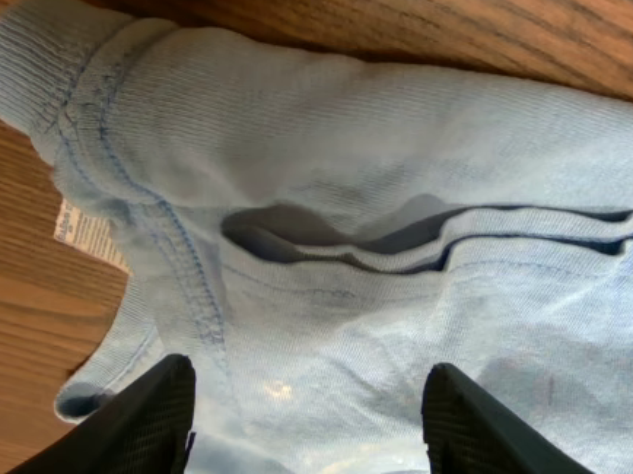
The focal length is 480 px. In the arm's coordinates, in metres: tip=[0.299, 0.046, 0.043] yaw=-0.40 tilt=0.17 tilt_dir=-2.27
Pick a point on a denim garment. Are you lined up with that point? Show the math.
Denim garment: pixel (387, 218)
Spot straight below the gripper: (317, 240)
Error right in the image ~ 0.019 m
Error up in the image ~ 0.010 m
Image right, in the arm's axes = (cos(yaw), sin(yaw)) = (cos(-0.40), sin(-0.40)) = (0.921, -0.389)
Image up, in the arm's axes = (-sin(yaw), cos(yaw)) = (0.389, 0.921)
Move = error right * image right + error up * image up = 0.019 * (0.921, -0.389) + 0.010 * (0.389, 0.921) = (0.021, 0.002) m
New position = tip + move = (0.299, 0.046) + (0.021, 0.002) = (0.320, 0.048) m
Distance to move = sqrt(0.021**2 + 0.002**2) = 0.021 m
Lined up (within 0.02 m)? 0.021 >= 0.02, so no
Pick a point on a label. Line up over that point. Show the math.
Label: pixel (82, 231)
Spot straight below the gripper: (317, 240)
Error right in the image ~ -0.072 m
Error up in the image ~ -0.005 m
Image right, in the arm's axes = (cos(yaw), sin(yaw)) = (cos(-0.40), sin(-0.40)) = (0.921, -0.389)
Image up, in the arm's axes = (-sin(yaw), cos(yaw)) = (0.389, 0.921)
Move = error right * image right + error up * image up = -0.072 * (0.921, -0.389) + (-0.005) * (0.389, 0.921) = (-0.068, 0.023) m
New position = tip + move = (0.299, 0.046) + (-0.068, 0.023) = (0.231, 0.069) m
Distance to move = sqrt((-0.068)**2 + 0.023**2) = 0.072 m
Already lined up (within 0.02 m)? 0.072 >= 0.02, so no
